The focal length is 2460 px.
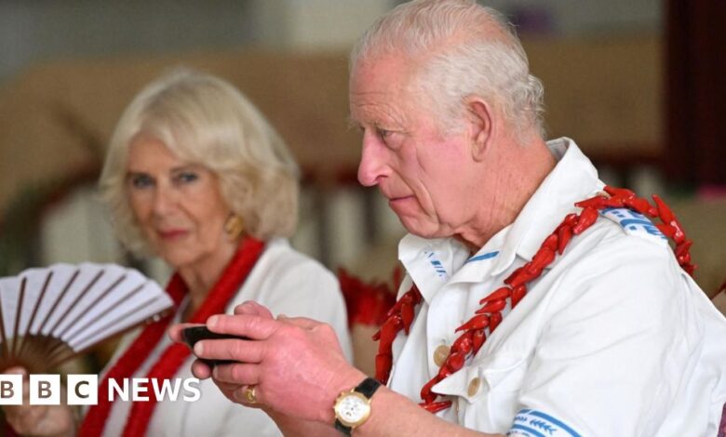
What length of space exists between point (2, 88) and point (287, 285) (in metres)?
4.51

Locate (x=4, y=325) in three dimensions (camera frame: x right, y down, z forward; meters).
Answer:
(-0.64, 0.19, 4.37)

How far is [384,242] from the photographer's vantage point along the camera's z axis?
808 cm

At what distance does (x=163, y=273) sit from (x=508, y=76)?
5.87 m

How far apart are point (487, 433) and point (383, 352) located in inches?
30.9

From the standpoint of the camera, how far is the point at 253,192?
5267 millimetres

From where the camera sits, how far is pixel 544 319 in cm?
315

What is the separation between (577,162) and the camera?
11.3ft

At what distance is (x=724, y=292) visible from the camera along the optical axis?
3.93 meters

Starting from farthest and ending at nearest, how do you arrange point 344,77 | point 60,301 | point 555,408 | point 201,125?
point 344,77 → point 201,125 → point 60,301 → point 555,408

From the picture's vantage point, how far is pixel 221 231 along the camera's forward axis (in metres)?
5.29

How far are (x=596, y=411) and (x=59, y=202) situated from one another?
6.17 m

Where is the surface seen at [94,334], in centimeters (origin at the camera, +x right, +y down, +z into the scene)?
(-48, 21, 440)

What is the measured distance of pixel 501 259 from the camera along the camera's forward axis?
11.2 feet

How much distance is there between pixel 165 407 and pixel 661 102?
13.2 ft

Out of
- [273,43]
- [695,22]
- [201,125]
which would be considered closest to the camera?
[201,125]

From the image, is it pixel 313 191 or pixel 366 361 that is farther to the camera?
pixel 313 191

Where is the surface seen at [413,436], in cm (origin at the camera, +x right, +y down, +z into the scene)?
(6, 26, 297)

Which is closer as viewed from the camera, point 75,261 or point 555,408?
point 555,408

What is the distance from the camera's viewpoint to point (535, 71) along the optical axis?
28.6ft

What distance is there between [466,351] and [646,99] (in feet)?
17.8

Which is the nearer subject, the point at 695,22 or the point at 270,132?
the point at 270,132

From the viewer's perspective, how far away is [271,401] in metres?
3.06
